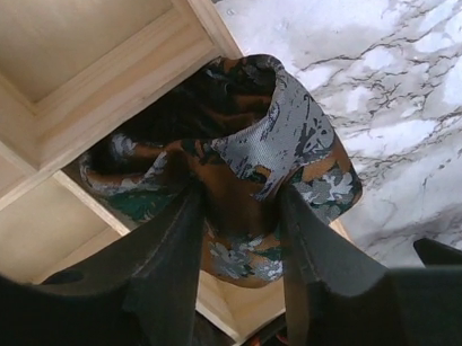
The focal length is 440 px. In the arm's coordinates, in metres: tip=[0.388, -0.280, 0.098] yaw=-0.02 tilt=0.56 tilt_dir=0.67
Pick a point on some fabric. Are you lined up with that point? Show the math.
Fabric: pixel (228, 114)
Spot straight below the gripper: (241, 193)
Error right in the picture ≈ 0.002 m
Error up in the picture ≈ 0.023 m
Picture right, in the arm's axes = (cos(yaw), sin(yaw)) = (cos(-0.02), sin(-0.02)) = (1.000, -0.020)
Picture up, in the arm's axes = (-sin(yaw), cos(yaw)) = (0.020, 1.000)
Move = error right × picture right + error up × picture up = 0.002 × (1.000, -0.020) + 0.023 × (0.020, 1.000) = (0.002, 0.023) m
Target = tip + move = (0.388, -0.280) + (0.002, 0.023) = (0.390, -0.257) m
Length of the move = √(0.002² + 0.023²) = 0.023 m
Lined up (within 0.02 m)? 0.023 ≥ 0.02, so no
